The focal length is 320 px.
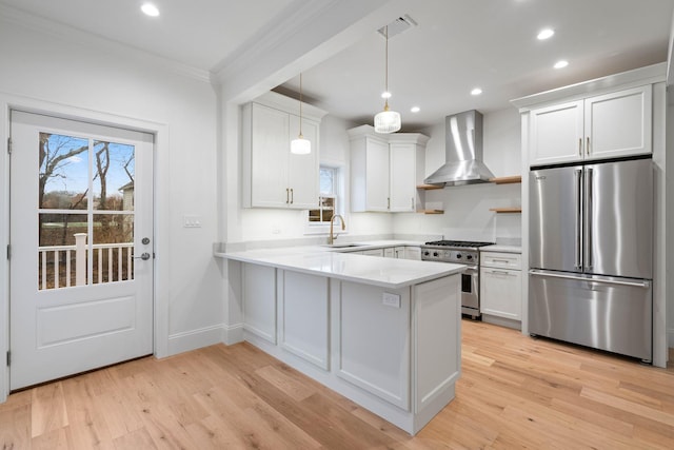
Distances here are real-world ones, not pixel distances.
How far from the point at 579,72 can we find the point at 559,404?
10.2 ft

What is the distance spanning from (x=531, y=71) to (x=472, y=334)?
9.30 feet

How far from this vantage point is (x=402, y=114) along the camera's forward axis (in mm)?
4625

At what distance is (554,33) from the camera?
258 cm

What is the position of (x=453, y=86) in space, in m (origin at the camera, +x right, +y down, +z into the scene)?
(1.32, -1.56, 3.65)

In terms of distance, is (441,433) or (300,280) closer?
(441,433)

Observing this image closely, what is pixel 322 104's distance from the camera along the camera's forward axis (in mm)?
4250

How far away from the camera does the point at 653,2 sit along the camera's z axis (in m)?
2.23

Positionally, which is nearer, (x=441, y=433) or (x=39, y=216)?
(x=441, y=433)

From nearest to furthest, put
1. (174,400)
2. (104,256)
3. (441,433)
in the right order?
(441,433) < (174,400) < (104,256)

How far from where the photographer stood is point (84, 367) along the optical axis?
2.69 meters

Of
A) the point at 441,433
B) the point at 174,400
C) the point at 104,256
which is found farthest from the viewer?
the point at 104,256

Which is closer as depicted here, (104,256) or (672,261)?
(104,256)

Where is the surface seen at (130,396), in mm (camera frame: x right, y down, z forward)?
(-1500, 1244, 2336)

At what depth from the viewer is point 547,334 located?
3.38m

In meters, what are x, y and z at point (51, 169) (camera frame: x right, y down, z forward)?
(-2.26, -0.44, 2.55)

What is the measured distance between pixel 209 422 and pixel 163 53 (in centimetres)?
301

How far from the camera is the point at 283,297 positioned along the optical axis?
2.85 m

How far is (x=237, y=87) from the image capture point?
10.3 feet

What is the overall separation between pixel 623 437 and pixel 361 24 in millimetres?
2943

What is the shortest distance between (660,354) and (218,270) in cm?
414

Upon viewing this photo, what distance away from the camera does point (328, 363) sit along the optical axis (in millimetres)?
2420

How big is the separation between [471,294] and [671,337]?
74.0 inches
